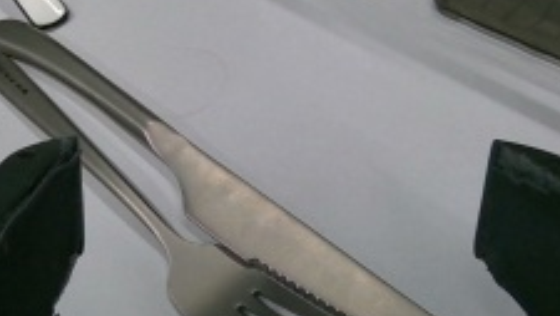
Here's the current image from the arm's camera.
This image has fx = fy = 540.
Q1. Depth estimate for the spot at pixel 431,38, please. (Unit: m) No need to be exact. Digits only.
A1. 0.22

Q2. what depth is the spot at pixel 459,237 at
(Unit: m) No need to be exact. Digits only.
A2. 0.16

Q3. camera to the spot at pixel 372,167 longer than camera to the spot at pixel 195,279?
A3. yep

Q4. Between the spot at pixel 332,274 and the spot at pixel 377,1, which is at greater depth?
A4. spot at pixel 377,1

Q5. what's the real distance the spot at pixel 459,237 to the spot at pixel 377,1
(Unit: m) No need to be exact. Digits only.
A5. 0.12

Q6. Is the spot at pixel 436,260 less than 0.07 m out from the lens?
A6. nope

